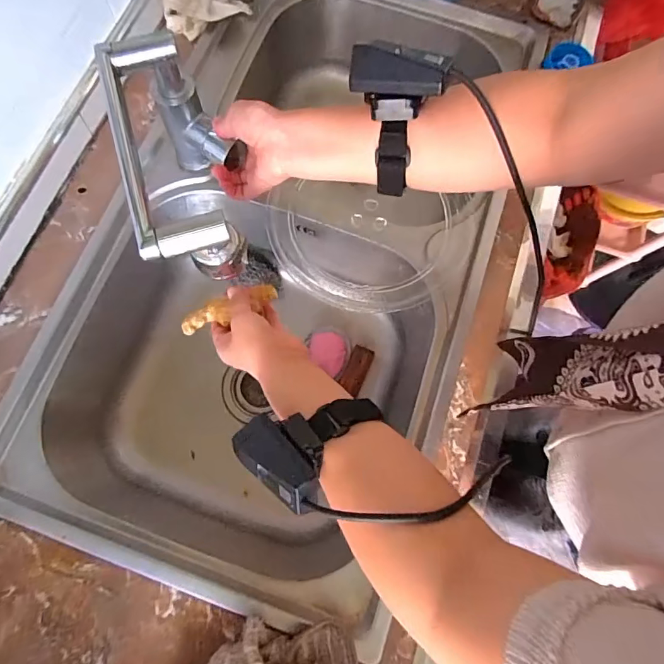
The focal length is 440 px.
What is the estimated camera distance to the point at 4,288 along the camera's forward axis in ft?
1.50

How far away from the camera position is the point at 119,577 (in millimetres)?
411

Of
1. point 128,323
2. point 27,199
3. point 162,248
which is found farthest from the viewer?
point 128,323

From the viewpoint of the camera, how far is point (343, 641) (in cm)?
40.2

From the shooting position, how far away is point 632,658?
162 millimetres

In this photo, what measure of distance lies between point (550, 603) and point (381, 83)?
1.045ft

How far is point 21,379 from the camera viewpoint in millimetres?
440

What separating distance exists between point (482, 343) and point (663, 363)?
0.27 m

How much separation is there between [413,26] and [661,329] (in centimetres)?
64.4

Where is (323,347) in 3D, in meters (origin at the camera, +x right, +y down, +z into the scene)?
(-0.015, 0.019, 0.624)

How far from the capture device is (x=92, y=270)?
18.77 inches

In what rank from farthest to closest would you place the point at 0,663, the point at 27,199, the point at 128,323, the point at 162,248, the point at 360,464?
the point at 128,323 > the point at 27,199 > the point at 0,663 > the point at 162,248 > the point at 360,464

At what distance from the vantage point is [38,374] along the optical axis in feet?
1.45

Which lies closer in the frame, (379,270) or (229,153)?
(229,153)

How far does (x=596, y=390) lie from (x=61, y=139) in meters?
0.56

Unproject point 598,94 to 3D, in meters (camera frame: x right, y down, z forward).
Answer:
(0.164, -0.147, 0.271)

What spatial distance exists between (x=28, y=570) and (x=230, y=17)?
66.2 centimetres

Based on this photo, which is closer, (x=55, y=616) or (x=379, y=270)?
(x=55, y=616)

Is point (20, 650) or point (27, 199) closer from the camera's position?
point (20, 650)

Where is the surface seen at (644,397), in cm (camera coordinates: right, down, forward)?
(15.5, 3.2, 22.7)

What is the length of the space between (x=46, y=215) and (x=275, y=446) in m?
0.41

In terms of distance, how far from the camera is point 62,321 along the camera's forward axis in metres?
0.46

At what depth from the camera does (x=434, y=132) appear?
32.4 cm
